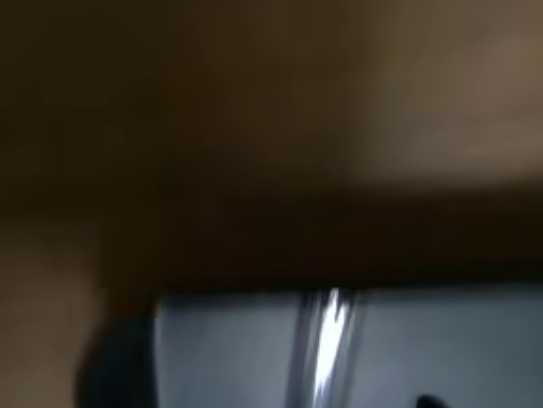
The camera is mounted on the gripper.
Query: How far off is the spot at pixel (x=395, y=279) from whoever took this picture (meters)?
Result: 0.18 m or so.
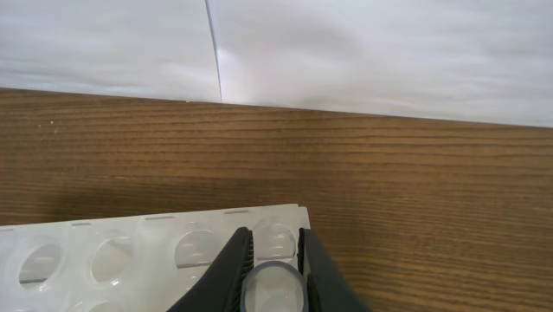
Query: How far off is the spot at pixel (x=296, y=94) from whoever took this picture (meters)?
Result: 0.26 m or so.
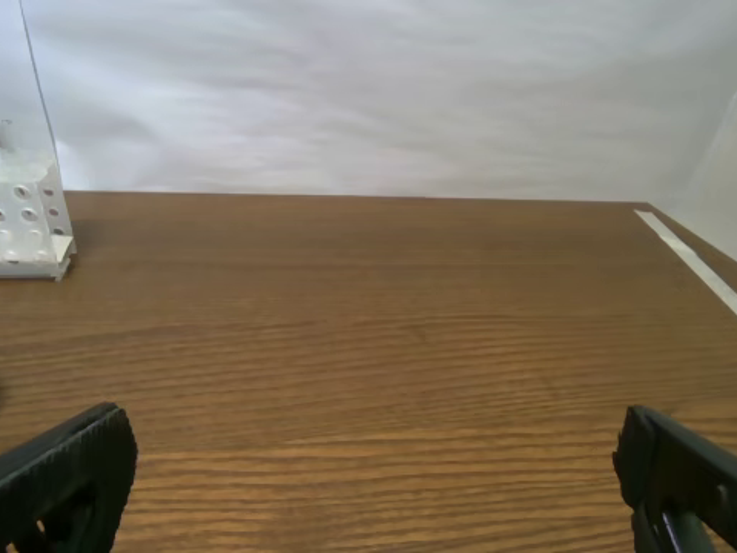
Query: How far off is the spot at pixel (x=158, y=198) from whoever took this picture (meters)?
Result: 0.58 m or so.
